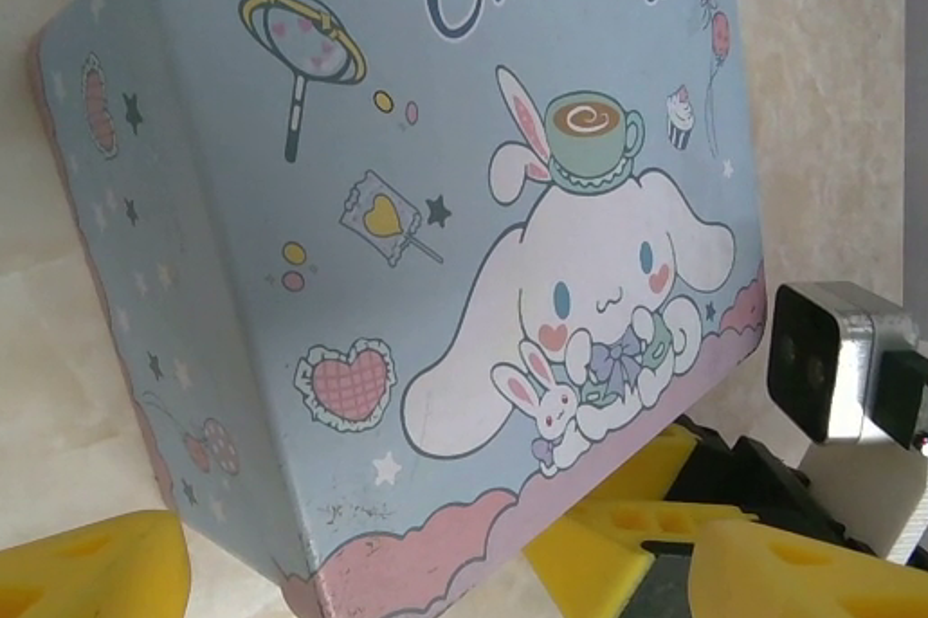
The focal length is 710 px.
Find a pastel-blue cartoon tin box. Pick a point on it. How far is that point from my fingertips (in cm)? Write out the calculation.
Where the fingertips would meet: pixel (440, 551), depth ≈ 9.4 cm
Pastel-blue cartoon tin box: pixel (404, 146), depth ≈ 12.3 cm
Forward = object depth − fingertip depth = 12.3 − 9.4 = 2.9 cm
Right of the fingertips ≈ -0.6 cm
Down from the fingertips ≈ -5.9 cm
Total distance = √(forward² + right² + down²) = √(2.9² + (-0.6)² + (-5.9)²) = 6.6 cm
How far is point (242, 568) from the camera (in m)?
0.185
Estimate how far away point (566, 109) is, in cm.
15.2
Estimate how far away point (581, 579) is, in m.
0.189
